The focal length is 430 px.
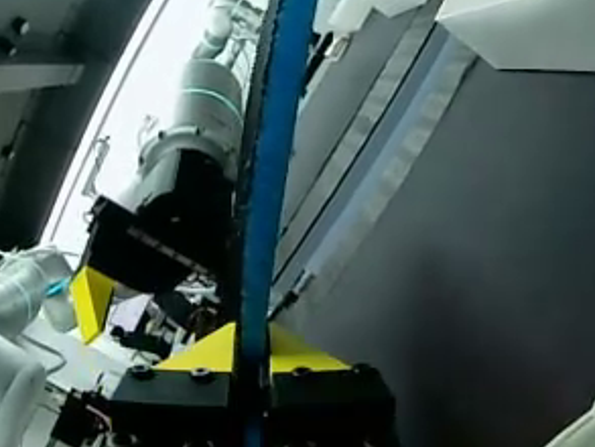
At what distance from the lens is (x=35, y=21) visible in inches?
125.83

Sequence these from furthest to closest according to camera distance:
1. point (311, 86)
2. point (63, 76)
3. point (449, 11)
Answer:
point (63, 76), point (311, 86), point (449, 11)

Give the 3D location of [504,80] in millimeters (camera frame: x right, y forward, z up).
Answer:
(339, 601, 217)

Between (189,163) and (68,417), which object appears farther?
(68,417)

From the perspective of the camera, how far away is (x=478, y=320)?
1.464 ft

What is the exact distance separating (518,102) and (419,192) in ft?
0.780

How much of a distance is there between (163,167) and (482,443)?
385 mm

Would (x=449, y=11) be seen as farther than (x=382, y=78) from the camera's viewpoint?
No

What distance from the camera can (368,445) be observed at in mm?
79

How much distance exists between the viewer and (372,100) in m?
1.264

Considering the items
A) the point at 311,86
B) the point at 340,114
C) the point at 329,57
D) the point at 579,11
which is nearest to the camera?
the point at 579,11

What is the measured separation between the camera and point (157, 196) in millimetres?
290

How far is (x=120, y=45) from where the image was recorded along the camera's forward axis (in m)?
4.117

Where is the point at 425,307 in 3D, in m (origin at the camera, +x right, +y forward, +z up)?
(0.172, 0.548, -0.115)

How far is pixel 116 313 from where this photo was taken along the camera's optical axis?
5228 mm

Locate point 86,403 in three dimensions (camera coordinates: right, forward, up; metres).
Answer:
(-2.191, 3.909, -2.017)

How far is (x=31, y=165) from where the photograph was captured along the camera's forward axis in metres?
4.481

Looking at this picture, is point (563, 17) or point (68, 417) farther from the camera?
point (68, 417)

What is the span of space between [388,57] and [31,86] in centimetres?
349.2

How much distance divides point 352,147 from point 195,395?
118.5 centimetres

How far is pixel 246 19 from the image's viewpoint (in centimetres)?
142.4

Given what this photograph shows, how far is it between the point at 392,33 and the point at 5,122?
14.389ft

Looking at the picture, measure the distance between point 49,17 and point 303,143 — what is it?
11.025ft
